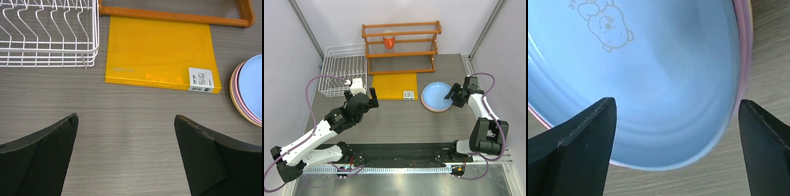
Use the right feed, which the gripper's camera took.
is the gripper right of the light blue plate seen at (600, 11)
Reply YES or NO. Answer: YES
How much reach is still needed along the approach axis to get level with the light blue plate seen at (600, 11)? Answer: 2.7 inches
